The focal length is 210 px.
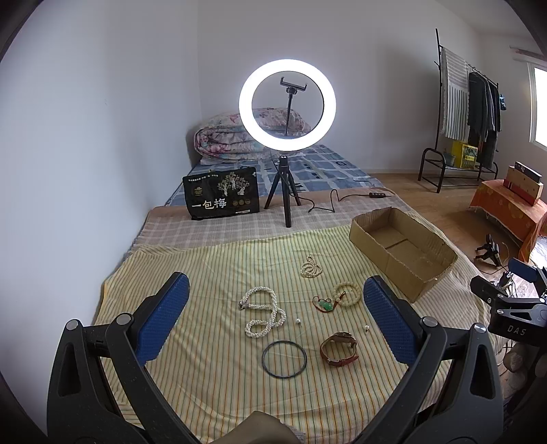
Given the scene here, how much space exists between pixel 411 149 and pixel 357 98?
864mm

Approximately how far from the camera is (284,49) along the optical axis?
4.436 ft

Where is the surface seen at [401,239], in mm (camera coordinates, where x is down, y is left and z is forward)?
(66, -346, 497)

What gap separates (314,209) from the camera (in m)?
0.68

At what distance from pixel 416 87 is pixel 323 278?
90.83 inches

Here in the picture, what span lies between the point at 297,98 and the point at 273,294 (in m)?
1.67

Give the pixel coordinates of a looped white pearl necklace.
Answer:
[273,308]

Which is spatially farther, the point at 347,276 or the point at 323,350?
the point at 347,276

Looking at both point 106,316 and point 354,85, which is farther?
point 354,85

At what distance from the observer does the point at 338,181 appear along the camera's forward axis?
36.79 inches

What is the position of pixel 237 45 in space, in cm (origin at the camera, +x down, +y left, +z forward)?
(-139.9, 30.3, 130.0)

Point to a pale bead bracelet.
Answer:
(347,291)

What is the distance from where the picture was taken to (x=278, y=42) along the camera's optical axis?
1315 mm

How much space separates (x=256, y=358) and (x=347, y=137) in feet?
6.31

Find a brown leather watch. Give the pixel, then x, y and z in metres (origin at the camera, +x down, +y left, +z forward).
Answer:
(339, 348), at (0.216, -0.105, 0.280)

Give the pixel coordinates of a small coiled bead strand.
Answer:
[310, 267]

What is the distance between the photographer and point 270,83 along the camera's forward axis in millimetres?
1500

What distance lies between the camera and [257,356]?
280 millimetres

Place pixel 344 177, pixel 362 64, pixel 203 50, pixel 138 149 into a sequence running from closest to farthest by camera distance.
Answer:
pixel 138 149 → pixel 344 177 → pixel 203 50 → pixel 362 64

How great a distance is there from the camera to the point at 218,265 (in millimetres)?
465

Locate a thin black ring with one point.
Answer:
(284, 359)

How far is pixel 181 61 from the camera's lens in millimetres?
947
